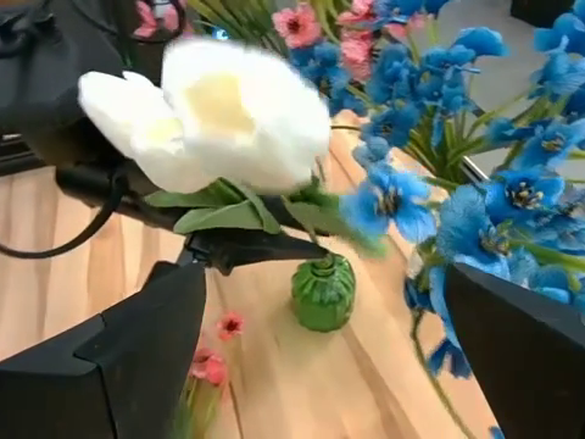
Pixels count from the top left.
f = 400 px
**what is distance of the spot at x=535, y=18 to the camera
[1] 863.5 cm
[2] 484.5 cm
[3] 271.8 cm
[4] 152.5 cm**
3

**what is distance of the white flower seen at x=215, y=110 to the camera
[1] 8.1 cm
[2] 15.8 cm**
2

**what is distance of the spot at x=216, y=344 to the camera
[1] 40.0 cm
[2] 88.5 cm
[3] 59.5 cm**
1

